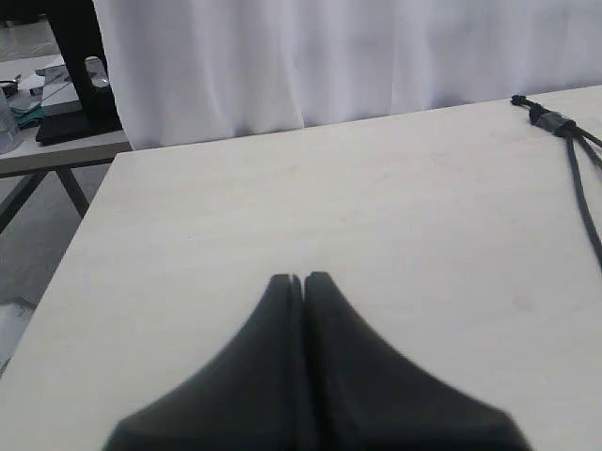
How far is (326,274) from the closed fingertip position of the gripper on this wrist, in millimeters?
286

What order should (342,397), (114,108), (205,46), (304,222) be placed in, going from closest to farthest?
1. (342,397)
2. (304,222)
3. (205,46)
4. (114,108)

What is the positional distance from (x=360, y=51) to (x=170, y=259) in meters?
0.388

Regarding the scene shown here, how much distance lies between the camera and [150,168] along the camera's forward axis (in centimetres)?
62.6

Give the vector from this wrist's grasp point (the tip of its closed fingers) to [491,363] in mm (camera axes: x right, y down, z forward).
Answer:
(128, 75, 195)

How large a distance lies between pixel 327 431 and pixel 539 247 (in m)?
0.401

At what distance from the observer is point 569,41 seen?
0.674m

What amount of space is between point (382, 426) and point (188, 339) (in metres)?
0.332

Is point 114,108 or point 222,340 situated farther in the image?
point 114,108

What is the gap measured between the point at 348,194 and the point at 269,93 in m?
0.213

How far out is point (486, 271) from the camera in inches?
15.42

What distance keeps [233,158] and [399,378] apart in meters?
0.574

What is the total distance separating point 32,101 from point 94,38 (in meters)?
0.285

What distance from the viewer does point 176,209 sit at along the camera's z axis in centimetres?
52.7

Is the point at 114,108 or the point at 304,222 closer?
the point at 304,222

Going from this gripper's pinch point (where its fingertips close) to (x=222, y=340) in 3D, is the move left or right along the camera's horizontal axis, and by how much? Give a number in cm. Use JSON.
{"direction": "left", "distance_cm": 6.1}

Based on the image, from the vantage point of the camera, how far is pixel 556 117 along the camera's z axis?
23.23 inches

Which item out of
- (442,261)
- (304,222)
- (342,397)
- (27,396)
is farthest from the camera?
(304,222)

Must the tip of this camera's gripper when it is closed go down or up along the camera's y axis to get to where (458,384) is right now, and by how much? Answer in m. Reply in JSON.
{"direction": "down", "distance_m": 0.086}

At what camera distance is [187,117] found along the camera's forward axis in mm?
653

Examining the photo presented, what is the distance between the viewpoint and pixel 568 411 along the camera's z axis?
0.281 metres

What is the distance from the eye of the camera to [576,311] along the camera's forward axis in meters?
0.344

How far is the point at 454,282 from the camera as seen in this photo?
384mm

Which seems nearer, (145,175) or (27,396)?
(27,396)

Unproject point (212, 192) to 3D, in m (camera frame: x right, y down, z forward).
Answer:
(-0.104, -0.015, 0.554)

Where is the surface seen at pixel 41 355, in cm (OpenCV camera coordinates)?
(-20.0, 11.7, 36.3)

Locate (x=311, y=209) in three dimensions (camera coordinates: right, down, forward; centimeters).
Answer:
(1.4, 0.5, 50.0)
